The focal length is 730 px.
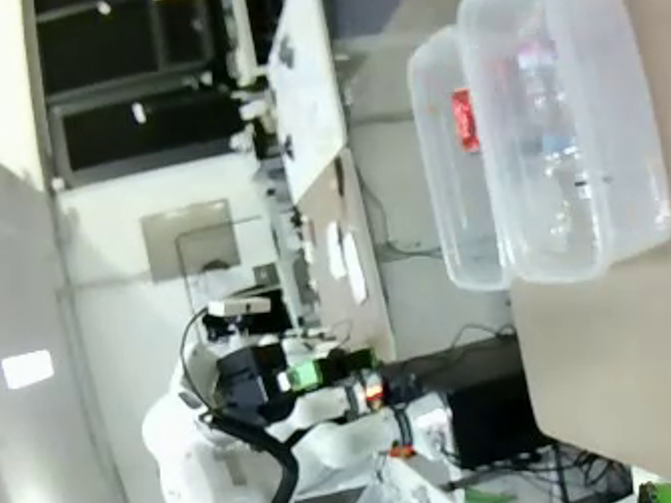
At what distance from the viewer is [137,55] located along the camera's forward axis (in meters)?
4.746

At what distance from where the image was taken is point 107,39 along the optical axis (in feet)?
15.457

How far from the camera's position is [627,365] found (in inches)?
30.89

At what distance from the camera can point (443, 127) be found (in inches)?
37.83

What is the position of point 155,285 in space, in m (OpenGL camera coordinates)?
(-1.217, -0.210, -4.807)

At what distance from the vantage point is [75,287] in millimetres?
4743

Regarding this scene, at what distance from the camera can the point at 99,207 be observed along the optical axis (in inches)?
188.35

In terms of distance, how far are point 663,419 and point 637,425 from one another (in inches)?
2.36

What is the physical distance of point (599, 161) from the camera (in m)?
0.645

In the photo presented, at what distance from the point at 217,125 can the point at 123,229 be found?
3.073 feet

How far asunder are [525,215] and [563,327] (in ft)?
0.609

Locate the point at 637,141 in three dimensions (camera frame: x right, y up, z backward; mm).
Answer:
(289, 113, -660)

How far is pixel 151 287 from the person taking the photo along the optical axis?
4808 mm

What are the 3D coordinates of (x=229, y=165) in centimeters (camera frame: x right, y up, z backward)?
(-71.8, 58.6, -486.5)

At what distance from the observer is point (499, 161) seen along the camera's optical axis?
32.70 inches
